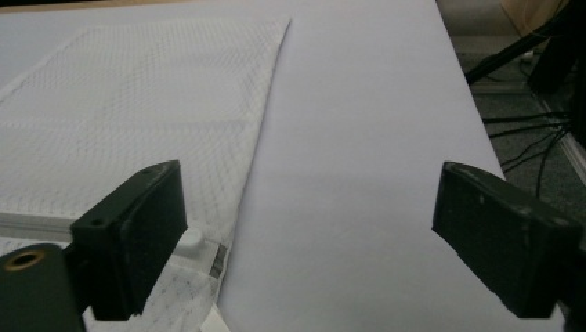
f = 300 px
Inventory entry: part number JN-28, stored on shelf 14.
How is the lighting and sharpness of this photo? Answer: The lighting is rather dim and the picture is a little soft and grainy.
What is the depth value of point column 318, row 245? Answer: 0.154 meters.
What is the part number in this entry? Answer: JN-28
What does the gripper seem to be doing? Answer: Possibly handling a white mesh bag
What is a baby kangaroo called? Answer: A joey
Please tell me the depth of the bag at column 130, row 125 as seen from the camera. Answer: 0.247 meters.
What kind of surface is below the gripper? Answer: A plain white tabletop
